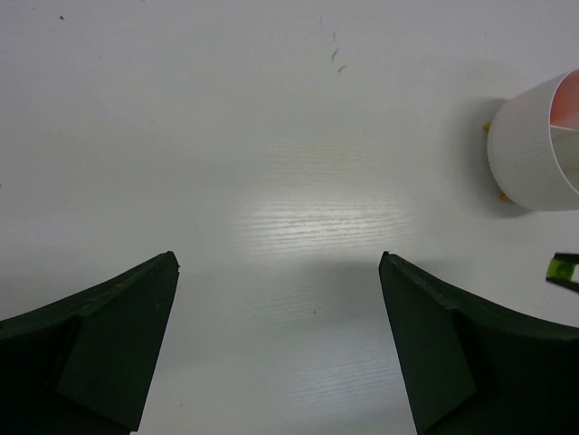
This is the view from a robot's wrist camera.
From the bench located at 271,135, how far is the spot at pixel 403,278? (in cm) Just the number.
26.5
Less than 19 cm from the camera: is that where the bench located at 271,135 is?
no
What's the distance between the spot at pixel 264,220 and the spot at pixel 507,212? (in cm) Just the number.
30.7
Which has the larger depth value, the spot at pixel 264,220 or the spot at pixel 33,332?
spot at pixel 264,220
